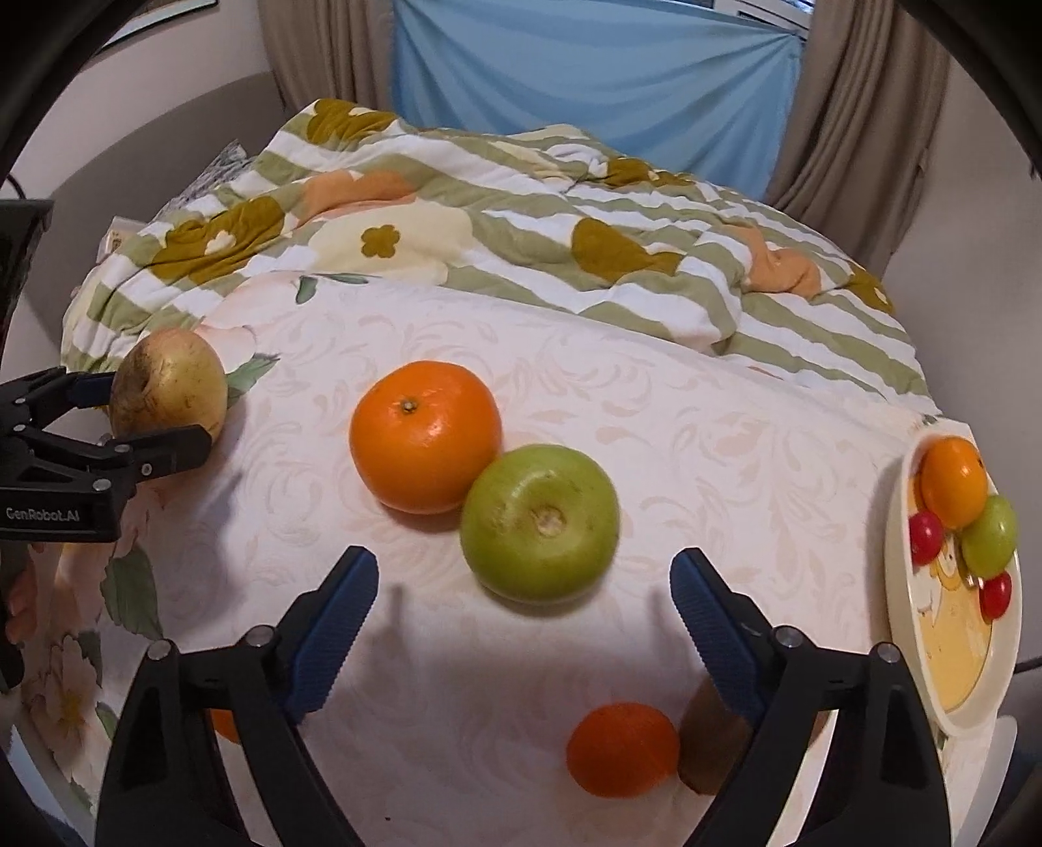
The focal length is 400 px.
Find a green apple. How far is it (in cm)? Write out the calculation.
Location: (540, 513)
Edge pixels: (461, 523), (619, 523)
Span in pixels = 619 − 461 = 158 px
True span ≈ 4.8 cm
Depth = focal length × true span ÷ span in pixels = 400 × 4.8 ÷ 158 = 12.2 cm
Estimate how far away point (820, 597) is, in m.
0.137
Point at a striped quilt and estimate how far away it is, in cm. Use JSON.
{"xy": [548, 219], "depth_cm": 56.8}
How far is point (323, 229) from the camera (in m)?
0.553
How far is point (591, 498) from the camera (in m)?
0.114
